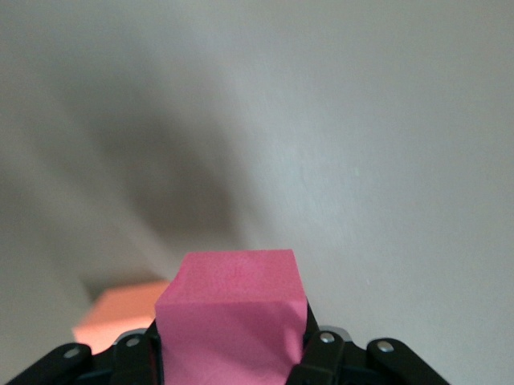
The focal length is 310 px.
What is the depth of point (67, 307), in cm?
27.9
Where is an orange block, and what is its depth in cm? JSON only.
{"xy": [124, 309], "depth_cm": 23.8}
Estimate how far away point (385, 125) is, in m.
0.27
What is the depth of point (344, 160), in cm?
26.8
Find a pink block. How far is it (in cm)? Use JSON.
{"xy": [230, 318], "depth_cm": 11.2}
